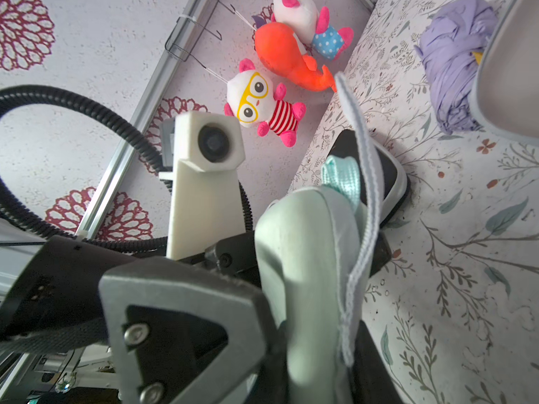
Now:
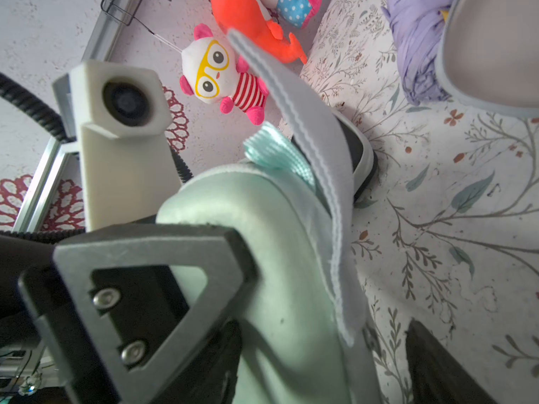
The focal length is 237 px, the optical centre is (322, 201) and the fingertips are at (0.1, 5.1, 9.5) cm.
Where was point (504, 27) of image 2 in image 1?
[535, 67]
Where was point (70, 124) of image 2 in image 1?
[168, 158]
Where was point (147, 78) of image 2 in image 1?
[231, 123]
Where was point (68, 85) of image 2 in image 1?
[173, 128]
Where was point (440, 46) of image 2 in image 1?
[474, 83]
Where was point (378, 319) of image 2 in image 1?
[413, 334]
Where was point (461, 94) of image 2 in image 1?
[494, 127]
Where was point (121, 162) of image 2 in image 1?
[201, 192]
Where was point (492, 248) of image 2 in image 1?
[528, 270]
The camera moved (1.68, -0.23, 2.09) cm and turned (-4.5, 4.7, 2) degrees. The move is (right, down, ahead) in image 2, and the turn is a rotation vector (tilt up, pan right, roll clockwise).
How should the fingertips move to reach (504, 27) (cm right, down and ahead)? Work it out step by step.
Same point in image 1: (535, 67)
Lens distortion: small
Corrected for the turn = (535, 67) rotated by (4.5, -4.7, -2) degrees = (506, 44)
Parallax in y = 44 - 27 = 17 px
Pixels from centre = 44 - 201 = -157 px
Depth = (focal length × move down - pixels from centre × move ahead) / parallax = (237 × (-0.23) - (-157) × 2.09) / 17 = (-54.51 - (-328.13)) / 17 = 273.62 / 17 = 16.1 cm
Right of the camera ≈ 12.5 cm
Down from the camera ≈ -11.0 cm
From the fingertips = (right, down, depth) - fingertips = (12.5, -11.0, 16.1) - (0.1, 5.1, 9.5) = (12.4, -16.1, 6.6) cm
If I closed now, would that point be between the fingertips? no
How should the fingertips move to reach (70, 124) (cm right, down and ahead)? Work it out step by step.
Same point in image 1: (168, 158)
Lens distortion: small
Corrected for the turn = (168, 158) rotated by (4.5, -4.7, -2) degrees = (134, 141)
Parallax in x = 134 - 70 = 64 px
Pixels from centre = 134 - 322 = -188 px
Depth = (focal length × move right - pixels from centre × move ahead) / parallax = (237 × 1.68 - (-188) × 2.09) / 64 = (398.16 - (-392.92)) / 64 = 791.08 / 64 = 12.4 cm
Right of the camera ≈ -13.2 cm
Down from the camera ≈ -3.7 cm
From the fingertips = (right, down, depth) - fingertips = (-13.2, -3.7, 12.4) - (0.1, 5.1, 9.5) = (-13.3, -8.8, 2.9) cm
If I closed now, would that point be between the fingertips? no
